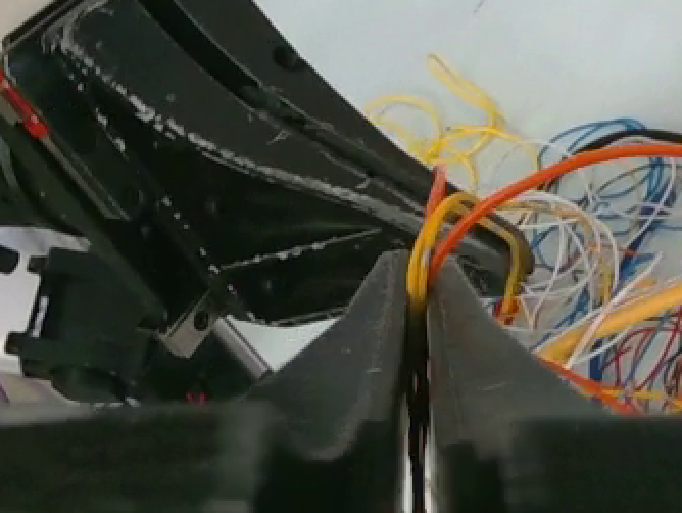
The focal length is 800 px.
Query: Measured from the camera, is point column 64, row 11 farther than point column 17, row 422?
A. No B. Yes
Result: B
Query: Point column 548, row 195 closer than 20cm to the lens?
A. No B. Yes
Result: A
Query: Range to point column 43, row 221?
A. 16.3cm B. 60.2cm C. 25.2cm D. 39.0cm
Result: C
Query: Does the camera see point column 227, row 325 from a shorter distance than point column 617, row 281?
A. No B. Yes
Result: A
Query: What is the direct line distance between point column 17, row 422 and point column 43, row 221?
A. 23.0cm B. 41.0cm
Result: A
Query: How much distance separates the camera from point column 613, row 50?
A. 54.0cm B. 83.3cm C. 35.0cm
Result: A
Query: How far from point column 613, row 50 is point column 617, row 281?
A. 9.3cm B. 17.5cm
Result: B
